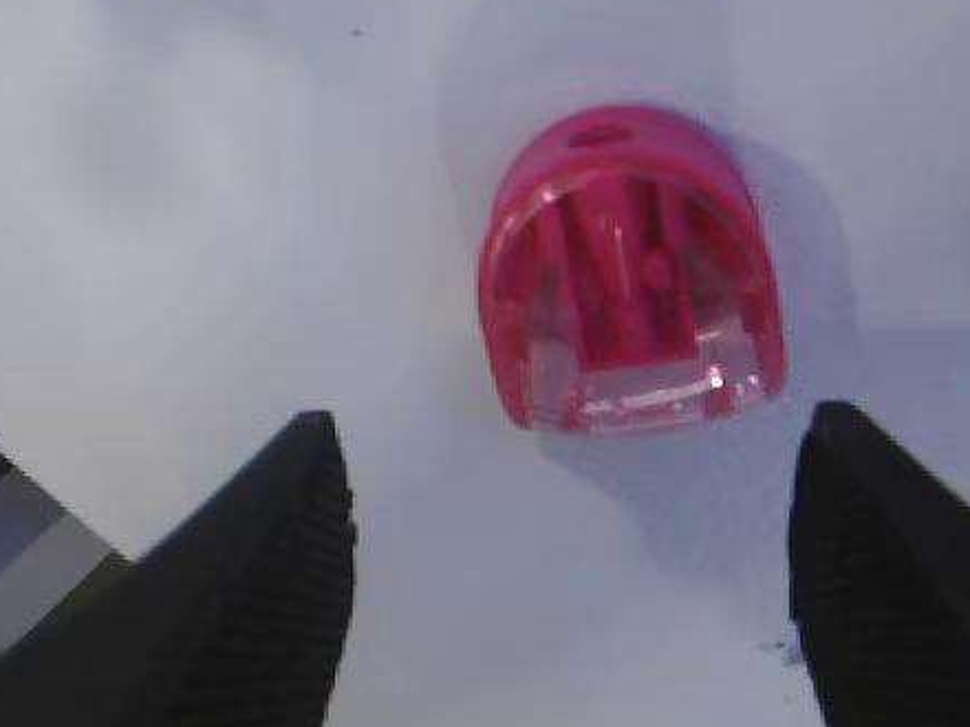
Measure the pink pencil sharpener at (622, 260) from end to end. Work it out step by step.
Real span ≈ 4.1 cm
Edges: (601, 108), (647, 428)
Apparent span = √((647 − 601)² + (428 − 108)²) = 323 px
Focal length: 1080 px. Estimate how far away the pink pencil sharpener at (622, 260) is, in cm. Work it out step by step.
Depth = focal length × real span ÷ apparent span = 1080 × 4.1 ÷ 323 = 13.7 cm
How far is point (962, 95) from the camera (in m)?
0.135
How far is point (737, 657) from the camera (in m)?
0.173
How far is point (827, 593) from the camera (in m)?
0.105
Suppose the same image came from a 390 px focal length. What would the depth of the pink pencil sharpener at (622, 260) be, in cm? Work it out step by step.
Depth = focal length × real span ÷ apparent span = 390 × 4.1 ÷ 323 = 5.0 cm
